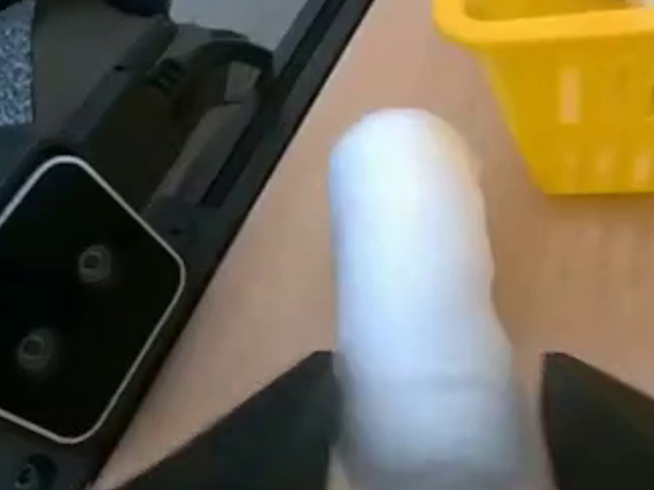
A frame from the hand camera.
I want to know how far the white roll located at (x=424, y=309) is from the camera. Report lengths in cm.
Answer:
11.4cm
wrist view, how much up or down to line the jaws with the white roll located at (x=424, y=309)? Report lengths in cm.
Answer:
0.8cm up
L/R offset to the white roll located at (x=424, y=309) from the tips? Report lengths in cm.
Answer:
0.4cm left
